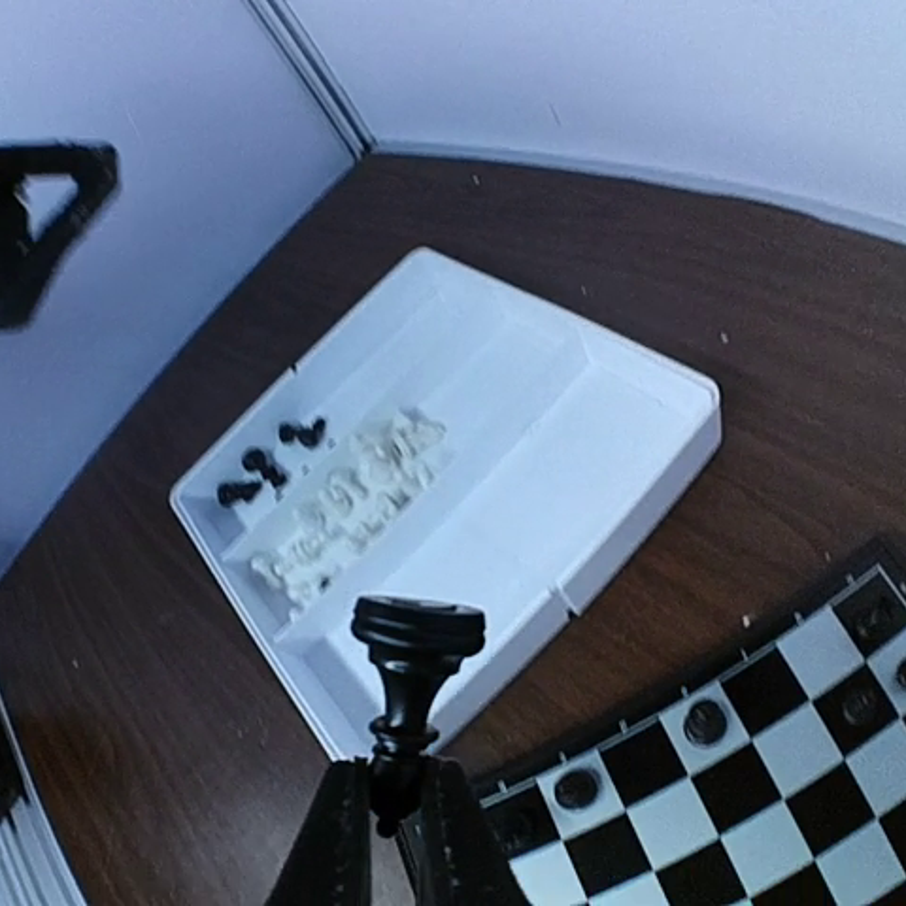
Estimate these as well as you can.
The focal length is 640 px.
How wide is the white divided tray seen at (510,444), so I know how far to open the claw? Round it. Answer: Approx. 27cm
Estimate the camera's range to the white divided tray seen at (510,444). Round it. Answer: Approx. 39cm
